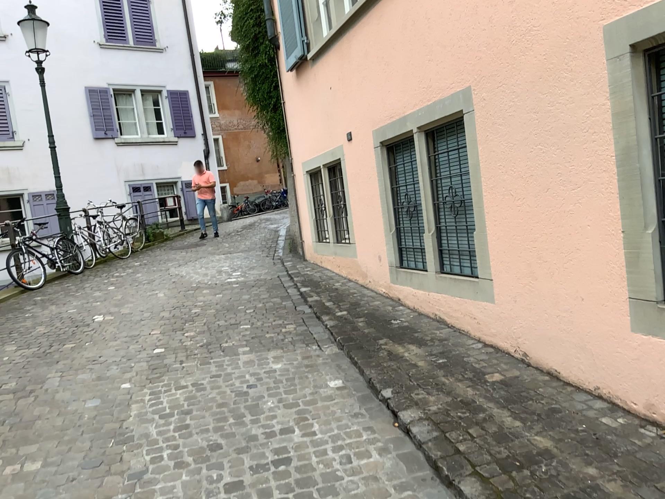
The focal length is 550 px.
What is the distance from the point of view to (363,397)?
339cm

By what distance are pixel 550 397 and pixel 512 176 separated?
1247 mm

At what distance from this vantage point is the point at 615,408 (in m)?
2.78

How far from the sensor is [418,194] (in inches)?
176

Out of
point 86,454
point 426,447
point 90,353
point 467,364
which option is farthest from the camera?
point 90,353

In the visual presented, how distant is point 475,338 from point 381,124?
1.98 m

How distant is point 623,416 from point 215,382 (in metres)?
2.48

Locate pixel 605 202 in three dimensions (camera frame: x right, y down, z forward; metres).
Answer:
(1.31, -0.22, 2.61)

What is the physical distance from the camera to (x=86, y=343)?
4.98m

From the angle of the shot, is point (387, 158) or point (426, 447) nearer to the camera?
point (426, 447)

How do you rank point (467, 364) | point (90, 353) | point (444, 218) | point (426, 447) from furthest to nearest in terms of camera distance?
point (90, 353), point (444, 218), point (467, 364), point (426, 447)

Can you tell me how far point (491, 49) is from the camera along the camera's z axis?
3.22 m

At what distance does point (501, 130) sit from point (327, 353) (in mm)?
2067

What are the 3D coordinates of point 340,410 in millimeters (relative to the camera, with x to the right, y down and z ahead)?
(79, 937, 3230)

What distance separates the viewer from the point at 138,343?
4879mm

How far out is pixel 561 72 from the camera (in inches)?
108

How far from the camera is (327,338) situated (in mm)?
4594

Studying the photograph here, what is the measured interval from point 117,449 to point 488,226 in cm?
252

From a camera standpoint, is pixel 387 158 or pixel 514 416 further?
pixel 387 158

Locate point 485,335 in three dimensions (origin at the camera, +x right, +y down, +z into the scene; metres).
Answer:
(1.08, 0.58, 3.76)

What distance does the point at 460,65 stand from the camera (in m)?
3.54

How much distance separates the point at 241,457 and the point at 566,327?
6.05 ft

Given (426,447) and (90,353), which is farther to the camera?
(90,353)
